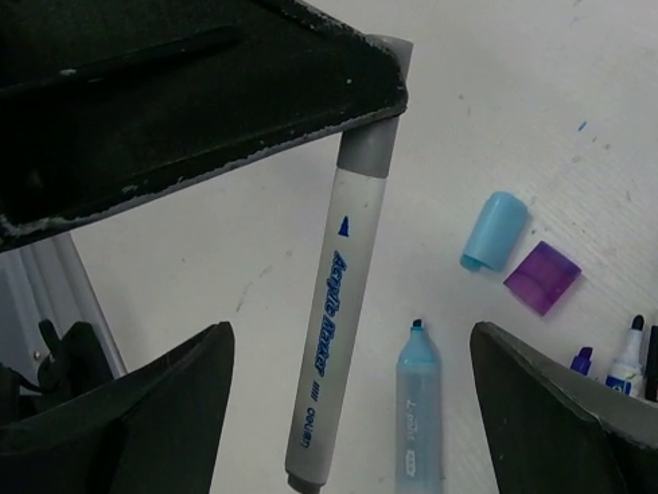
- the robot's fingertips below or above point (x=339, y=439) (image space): Above
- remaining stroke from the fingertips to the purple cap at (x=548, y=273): 7.8 centimetres
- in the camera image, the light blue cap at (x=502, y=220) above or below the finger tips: Above
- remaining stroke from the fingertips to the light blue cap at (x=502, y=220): 10.8 centimetres
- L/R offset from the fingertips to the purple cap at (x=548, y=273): Right 9.7 centimetres
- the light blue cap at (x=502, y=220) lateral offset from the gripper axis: Right 7.8 centimetres
